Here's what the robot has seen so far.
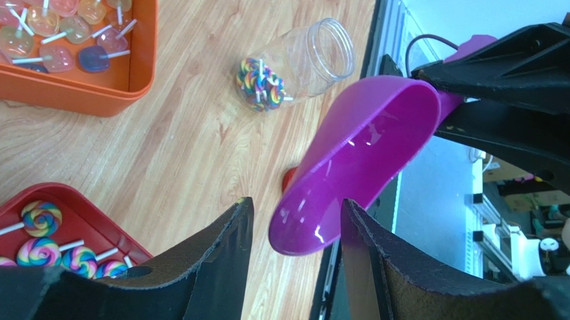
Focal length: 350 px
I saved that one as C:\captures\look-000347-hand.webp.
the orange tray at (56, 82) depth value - 23.7cm
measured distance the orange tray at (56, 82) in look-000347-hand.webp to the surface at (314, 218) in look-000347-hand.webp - 19.5cm
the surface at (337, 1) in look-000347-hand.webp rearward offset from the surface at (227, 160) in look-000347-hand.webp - 22.5cm
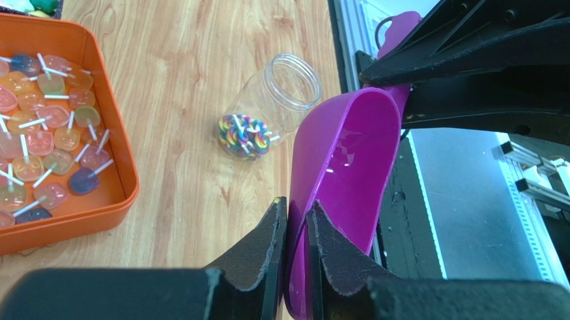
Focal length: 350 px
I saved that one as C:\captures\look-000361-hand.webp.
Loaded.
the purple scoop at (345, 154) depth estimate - 19.8cm
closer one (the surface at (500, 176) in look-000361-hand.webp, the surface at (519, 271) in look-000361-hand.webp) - the surface at (519, 271) in look-000361-hand.webp
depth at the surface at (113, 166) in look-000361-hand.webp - 33.7cm
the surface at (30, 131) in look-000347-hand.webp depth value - 26.6cm
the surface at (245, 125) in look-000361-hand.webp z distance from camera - 39.4cm
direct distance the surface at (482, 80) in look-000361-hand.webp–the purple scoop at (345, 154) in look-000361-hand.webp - 9.1cm
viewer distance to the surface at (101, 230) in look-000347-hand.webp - 27.9cm
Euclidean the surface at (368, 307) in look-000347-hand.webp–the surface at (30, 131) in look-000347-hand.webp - 28.3cm
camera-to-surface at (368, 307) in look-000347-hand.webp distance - 8.8cm
